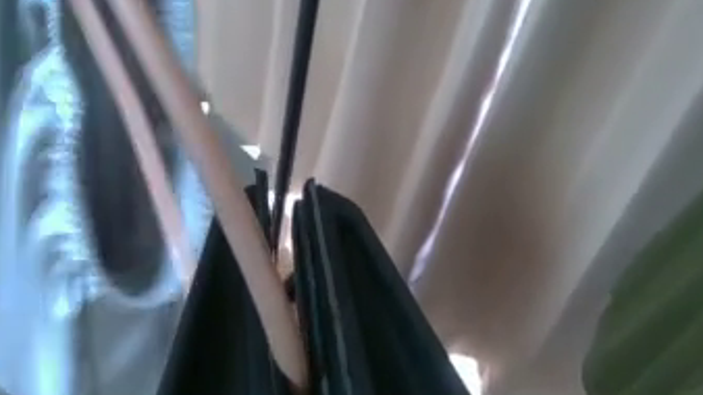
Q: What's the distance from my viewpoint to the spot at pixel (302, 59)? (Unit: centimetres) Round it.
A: 85
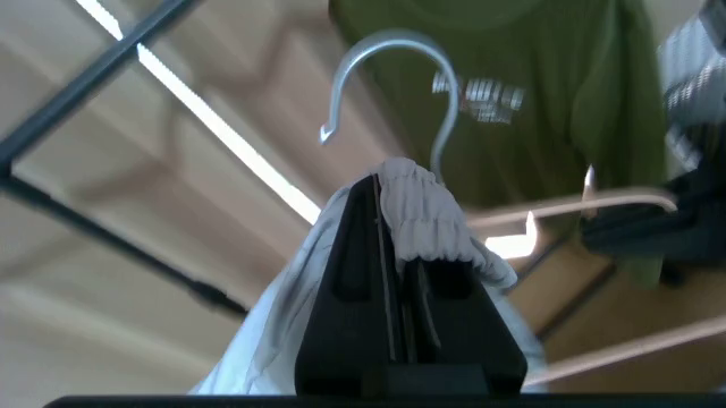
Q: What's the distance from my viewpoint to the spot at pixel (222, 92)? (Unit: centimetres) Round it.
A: 53
